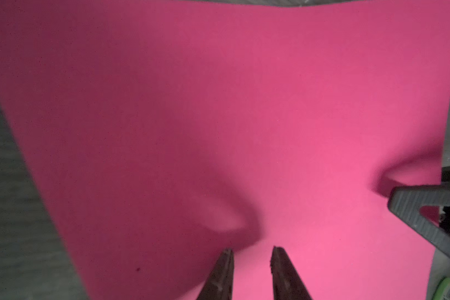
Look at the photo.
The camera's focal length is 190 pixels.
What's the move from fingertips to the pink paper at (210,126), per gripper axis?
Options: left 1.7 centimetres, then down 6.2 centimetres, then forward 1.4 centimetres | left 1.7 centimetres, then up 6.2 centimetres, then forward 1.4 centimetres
left 1.7 centimetres, then up 6.2 centimetres, then forward 1.4 centimetres
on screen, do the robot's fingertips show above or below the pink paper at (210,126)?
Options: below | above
below
